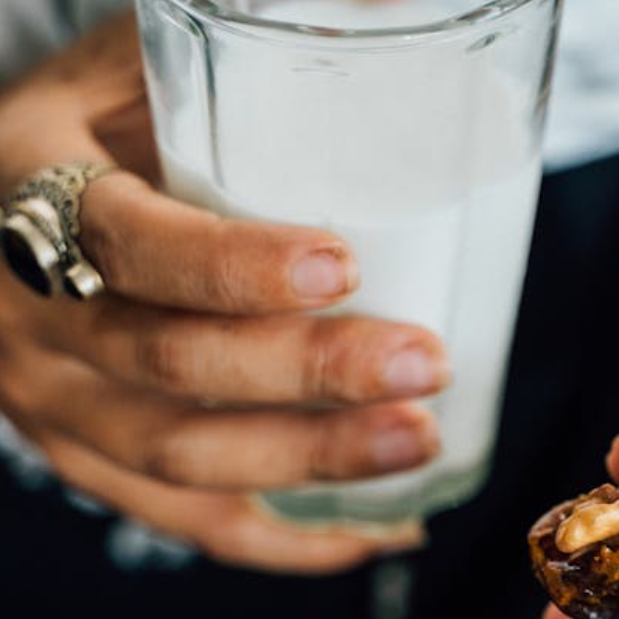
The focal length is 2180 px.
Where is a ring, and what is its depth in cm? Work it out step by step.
Location: (45, 229)
Opposite edges: (42, 296), (48, 165)
Span in the image = sqrt((48 - 42)**2 + (296 - 165)**2) = 131 px
Actual span ~ 2.4 cm
Distance = focal length * actual span / span in the image = 2180 * 2.4 / 131 = 39.9 cm
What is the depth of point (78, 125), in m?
0.422
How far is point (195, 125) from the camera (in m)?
0.396
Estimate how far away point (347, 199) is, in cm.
39.5
